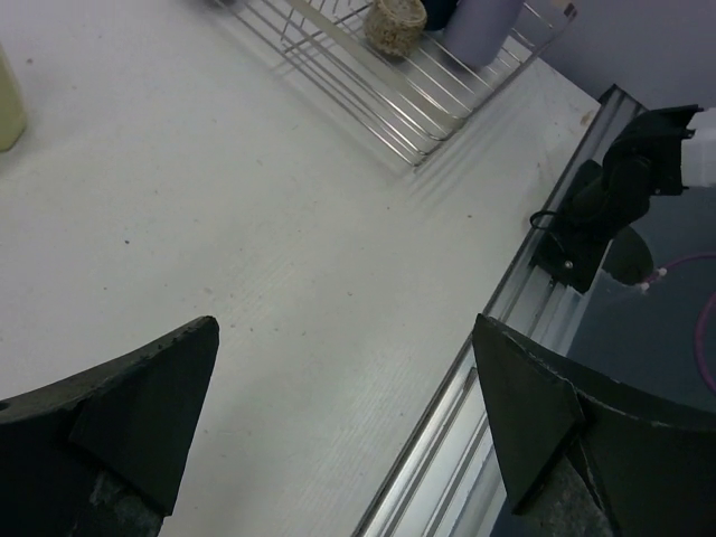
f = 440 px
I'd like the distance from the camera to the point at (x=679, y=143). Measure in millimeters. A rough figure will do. The point at (x=679, y=143) appears at a camera distance of 380 mm.
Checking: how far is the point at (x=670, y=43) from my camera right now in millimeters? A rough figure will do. From where the picture was taken, the point at (x=670, y=43) is about 595 mm away.
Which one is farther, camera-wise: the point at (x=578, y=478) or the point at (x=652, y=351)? Given the point at (x=578, y=478) and the point at (x=652, y=351), the farther one from the lens is the point at (x=652, y=351).
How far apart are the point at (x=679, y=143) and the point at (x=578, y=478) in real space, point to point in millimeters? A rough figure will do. distance from the point at (x=679, y=143) to the point at (x=578, y=478) is roughly 406 mm
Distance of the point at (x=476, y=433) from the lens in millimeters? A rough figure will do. The photo places the point at (x=476, y=433) at a depth of 387 mm.
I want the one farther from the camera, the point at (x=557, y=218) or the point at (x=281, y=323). Given the point at (x=557, y=218) and the point at (x=281, y=323), the farther one from the lens is the point at (x=557, y=218).
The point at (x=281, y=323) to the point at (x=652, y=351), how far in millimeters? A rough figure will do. The distance separating the point at (x=281, y=323) and the point at (x=652, y=351) is roughly 414 mm.
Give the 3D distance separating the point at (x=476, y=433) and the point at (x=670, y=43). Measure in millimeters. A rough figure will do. Taking depth into account, the point at (x=476, y=433) and the point at (x=670, y=43) are 599 mm apart.
